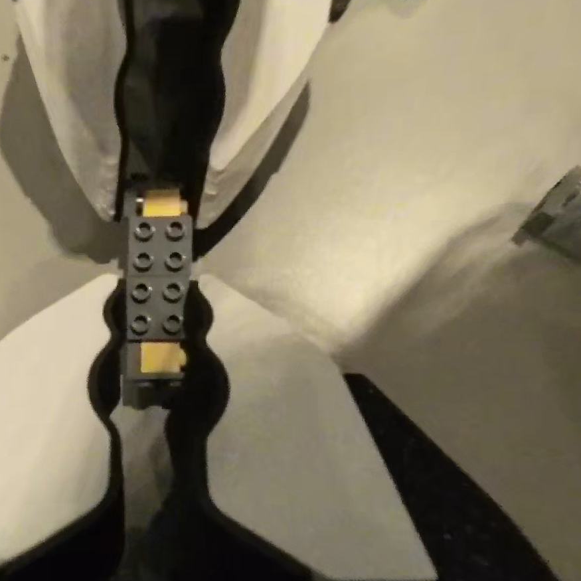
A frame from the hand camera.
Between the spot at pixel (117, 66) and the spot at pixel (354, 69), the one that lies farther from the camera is the spot at pixel (354, 69).
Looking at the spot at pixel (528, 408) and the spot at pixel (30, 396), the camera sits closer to the spot at pixel (30, 396).
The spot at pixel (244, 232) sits 6 inches from the camera.
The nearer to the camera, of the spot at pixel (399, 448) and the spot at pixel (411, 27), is the spot at pixel (399, 448).
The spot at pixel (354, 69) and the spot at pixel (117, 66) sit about 3 inches from each other.
